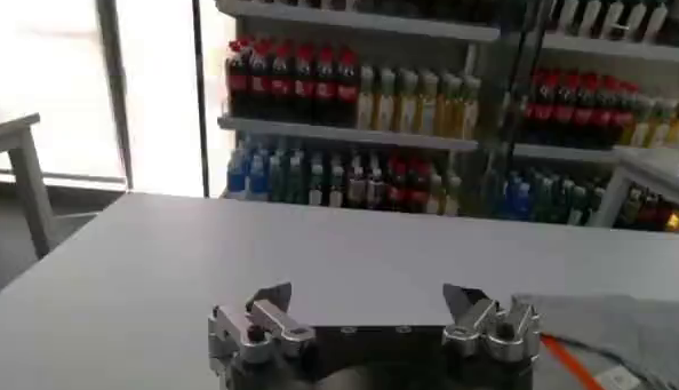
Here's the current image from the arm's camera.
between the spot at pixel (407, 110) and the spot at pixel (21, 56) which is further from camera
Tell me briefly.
The spot at pixel (21, 56) sits farther back.
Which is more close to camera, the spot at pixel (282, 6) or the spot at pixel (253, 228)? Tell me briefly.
That's the spot at pixel (253, 228).
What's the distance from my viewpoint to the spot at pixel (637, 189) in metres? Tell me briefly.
I'd say 1.39 m.
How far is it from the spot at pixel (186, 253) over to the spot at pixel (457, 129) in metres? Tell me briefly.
roughly 1.08 m
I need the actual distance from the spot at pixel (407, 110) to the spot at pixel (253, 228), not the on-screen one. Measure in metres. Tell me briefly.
I get 0.91 m.
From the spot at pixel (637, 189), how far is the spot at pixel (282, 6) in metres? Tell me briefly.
It comes to 1.43 m.
